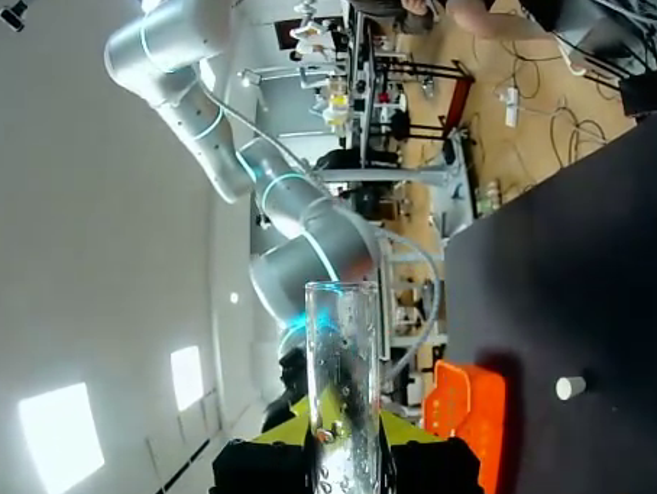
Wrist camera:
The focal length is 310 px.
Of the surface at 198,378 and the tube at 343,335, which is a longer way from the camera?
surface at 198,378

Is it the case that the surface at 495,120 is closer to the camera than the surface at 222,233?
yes

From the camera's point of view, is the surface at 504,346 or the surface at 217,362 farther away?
surface at 217,362

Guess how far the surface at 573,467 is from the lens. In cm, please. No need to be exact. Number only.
17

